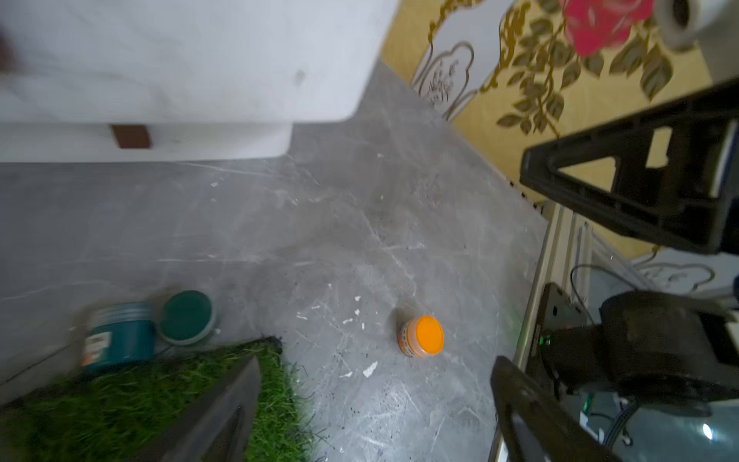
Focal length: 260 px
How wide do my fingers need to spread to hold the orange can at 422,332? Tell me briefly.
I'd estimate 44 millimetres.
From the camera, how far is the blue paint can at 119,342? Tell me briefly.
Estimated at 159 millimetres.
